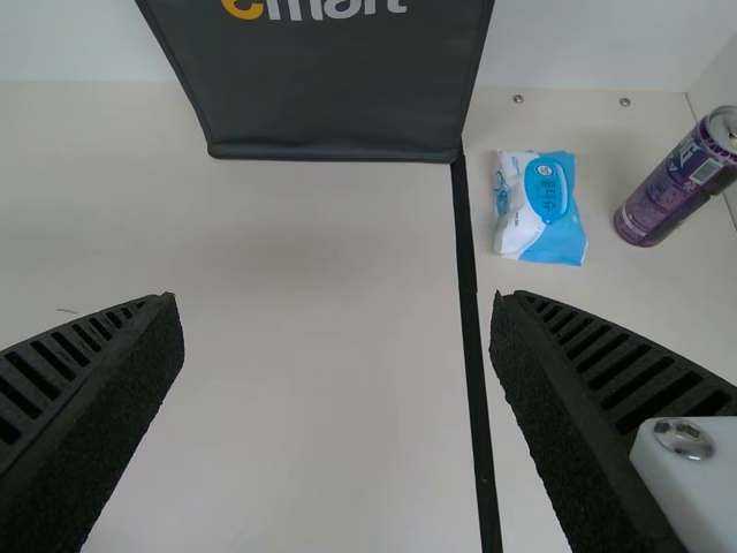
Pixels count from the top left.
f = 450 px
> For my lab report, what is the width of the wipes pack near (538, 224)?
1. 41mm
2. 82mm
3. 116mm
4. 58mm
2
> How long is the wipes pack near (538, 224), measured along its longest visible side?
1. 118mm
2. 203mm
1
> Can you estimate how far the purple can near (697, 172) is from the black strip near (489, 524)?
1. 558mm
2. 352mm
2
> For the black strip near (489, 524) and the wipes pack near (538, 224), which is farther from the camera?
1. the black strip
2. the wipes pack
2
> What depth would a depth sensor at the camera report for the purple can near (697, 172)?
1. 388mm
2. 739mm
1
